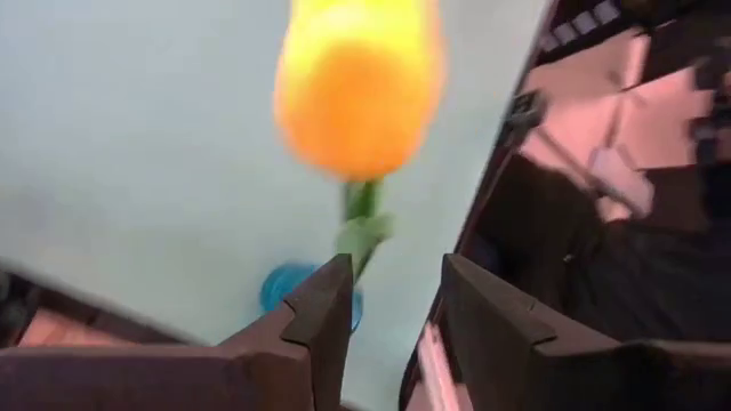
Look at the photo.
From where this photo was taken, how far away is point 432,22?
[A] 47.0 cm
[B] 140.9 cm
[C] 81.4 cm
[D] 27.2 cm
A
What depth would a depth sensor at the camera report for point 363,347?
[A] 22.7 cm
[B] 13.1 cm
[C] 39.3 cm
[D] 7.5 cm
C
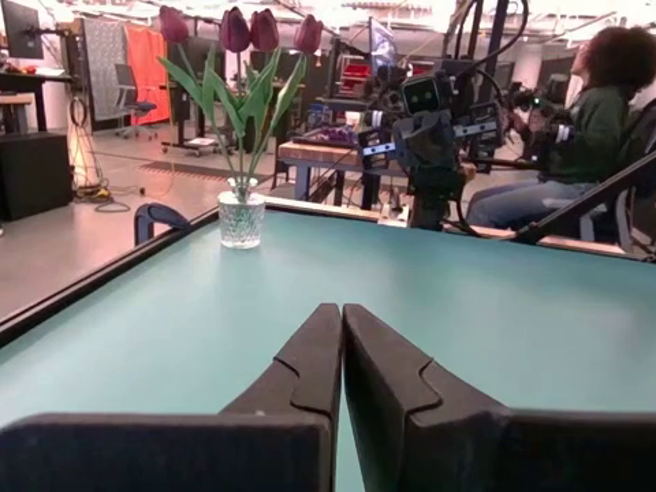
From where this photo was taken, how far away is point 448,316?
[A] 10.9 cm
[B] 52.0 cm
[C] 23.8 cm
B
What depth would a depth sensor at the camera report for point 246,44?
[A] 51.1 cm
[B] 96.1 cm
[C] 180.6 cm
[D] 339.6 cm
A
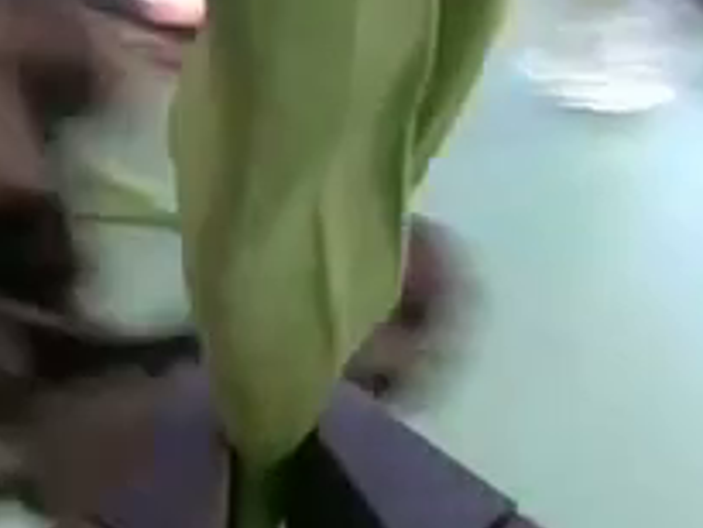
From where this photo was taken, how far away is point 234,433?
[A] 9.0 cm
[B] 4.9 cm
A
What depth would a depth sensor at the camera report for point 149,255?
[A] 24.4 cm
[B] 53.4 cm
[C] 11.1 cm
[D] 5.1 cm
B
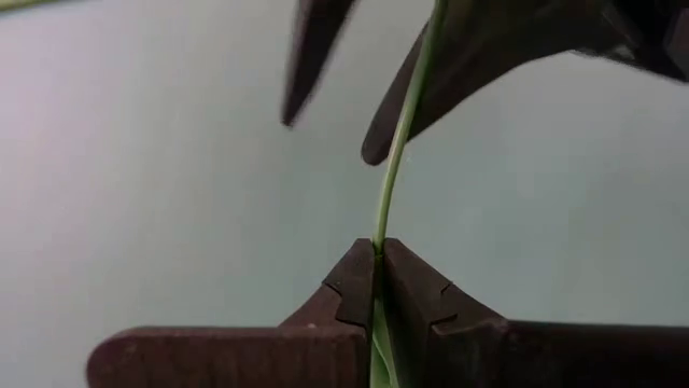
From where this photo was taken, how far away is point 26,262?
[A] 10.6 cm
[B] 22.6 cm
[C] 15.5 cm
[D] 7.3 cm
C
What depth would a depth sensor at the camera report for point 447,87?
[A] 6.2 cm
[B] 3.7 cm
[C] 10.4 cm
C
